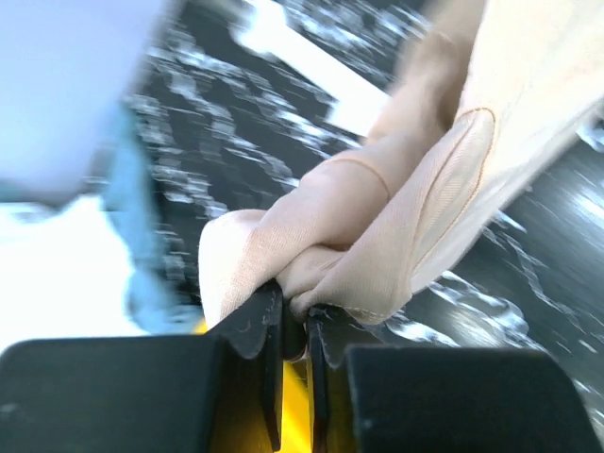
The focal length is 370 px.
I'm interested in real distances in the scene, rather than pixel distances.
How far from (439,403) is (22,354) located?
0.037 metres

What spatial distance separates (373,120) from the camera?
36.7 cm

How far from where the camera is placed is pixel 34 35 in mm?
429

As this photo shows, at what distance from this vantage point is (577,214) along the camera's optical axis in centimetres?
28.2

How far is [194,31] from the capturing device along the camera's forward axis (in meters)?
0.502

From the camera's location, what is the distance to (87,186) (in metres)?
0.618

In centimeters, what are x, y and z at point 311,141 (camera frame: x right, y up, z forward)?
(0.9, 9.8, 40.5)

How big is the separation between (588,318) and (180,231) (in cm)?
45.7

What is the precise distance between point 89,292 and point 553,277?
0.542 m

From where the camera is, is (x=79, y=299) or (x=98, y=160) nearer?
(x=79, y=299)

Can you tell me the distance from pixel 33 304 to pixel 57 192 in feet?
0.698

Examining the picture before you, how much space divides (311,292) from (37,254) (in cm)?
52.4

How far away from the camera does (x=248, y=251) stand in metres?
0.112

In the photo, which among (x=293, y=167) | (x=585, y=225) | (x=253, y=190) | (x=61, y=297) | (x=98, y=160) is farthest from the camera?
(x=98, y=160)

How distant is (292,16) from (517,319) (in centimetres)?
39.0

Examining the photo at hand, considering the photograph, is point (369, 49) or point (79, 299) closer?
point (369, 49)

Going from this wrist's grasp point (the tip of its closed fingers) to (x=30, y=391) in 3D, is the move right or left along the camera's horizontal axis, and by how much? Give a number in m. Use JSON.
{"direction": "left", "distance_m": 0.021}

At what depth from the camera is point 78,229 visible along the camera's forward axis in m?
0.544

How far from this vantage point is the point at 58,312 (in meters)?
0.464

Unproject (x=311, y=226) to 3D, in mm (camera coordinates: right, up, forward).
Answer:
(3, 1, 118)

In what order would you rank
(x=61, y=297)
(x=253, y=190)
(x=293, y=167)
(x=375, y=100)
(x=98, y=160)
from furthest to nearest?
(x=98, y=160)
(x=61, y=297)
(x=253, y=190)
(x=293, y=167)
(x=375, y=100)

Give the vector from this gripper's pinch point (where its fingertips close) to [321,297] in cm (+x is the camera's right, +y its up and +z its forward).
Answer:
(0.7, 0.0, -4.2)

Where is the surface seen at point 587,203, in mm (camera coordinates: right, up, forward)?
(218, 20, 279)

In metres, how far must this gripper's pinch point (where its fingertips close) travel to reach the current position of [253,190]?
0.309

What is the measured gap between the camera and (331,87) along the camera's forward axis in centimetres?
39.1

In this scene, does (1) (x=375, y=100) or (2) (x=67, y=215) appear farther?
(2) (x=67, y=215)

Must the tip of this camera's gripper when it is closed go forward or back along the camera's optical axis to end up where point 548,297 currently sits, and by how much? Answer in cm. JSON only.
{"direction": "forward", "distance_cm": 14.2}
